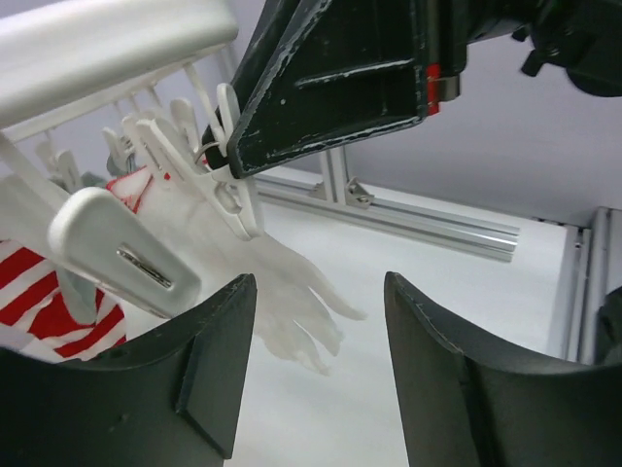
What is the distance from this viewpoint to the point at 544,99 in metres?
0.567

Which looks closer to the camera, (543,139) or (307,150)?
(307,150)

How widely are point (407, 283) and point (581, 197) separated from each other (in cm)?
66.3

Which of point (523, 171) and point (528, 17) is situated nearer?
point (528, 17)

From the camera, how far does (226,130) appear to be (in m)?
0.134

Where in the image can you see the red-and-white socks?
(39, 293)

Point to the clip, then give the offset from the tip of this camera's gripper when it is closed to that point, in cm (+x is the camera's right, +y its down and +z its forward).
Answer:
(228, 186), offset (-3.7, -3.9, 0.9)

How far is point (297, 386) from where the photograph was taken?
1.617 ft

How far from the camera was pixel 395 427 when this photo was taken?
0.442 meters

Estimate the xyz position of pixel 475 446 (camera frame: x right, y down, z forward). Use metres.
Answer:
(0.028, 0.037, 0.066)

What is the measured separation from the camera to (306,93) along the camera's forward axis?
0.440 feet

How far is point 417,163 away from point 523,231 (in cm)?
23.6

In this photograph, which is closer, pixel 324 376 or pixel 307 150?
pixel 307 150

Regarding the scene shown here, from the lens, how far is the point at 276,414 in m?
0.471

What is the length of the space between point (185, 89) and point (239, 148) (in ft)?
2.324

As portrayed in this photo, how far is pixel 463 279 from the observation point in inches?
22.63

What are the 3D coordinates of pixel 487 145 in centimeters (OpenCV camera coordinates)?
(30.0, -15.5, 65.9)

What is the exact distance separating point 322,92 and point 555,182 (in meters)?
0.649

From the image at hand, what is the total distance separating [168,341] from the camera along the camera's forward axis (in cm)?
8.2
